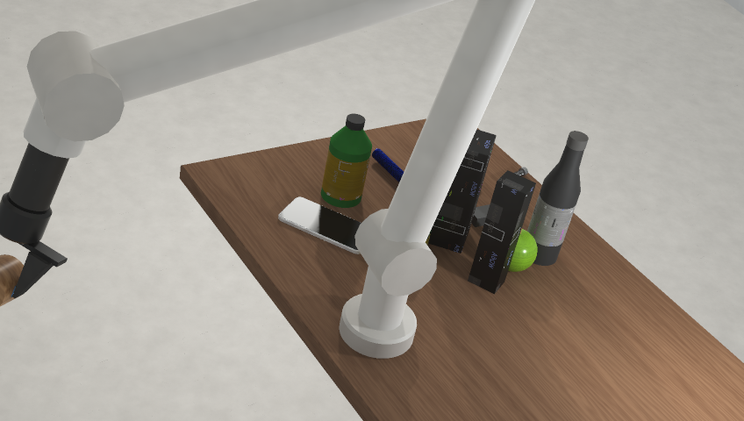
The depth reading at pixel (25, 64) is 3.65 m.
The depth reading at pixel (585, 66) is 4.39 m.
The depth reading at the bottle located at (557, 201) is 1.68 m.
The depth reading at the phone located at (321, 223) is 1.73 m.
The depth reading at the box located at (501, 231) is 1.61 m.
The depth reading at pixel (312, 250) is 1.68 m.
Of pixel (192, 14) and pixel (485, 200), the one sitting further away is pixel (192, 14).
